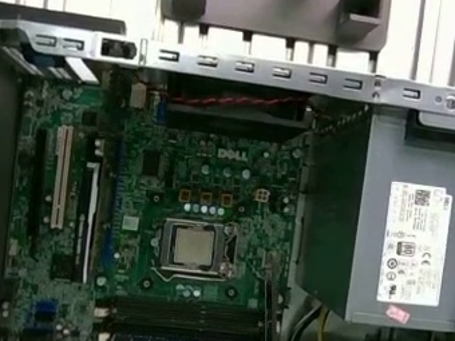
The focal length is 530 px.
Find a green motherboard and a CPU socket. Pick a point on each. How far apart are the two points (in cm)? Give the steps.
Green motherboard: at (149, 211), depth ≈ 46.1 cm
CPU socket: at (193, 250), depth ≈ 46.4 cm
Difference across the image ≈ 5.1 cm
Depth difference = 46.4 − 46.1 = 0.3 cm
Distance = √(difference across the image² + depth difference²) = √(5.1² + 0.3²) = 5.1 cm
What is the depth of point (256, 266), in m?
0.476
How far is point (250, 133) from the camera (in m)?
0.400
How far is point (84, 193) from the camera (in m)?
0.385
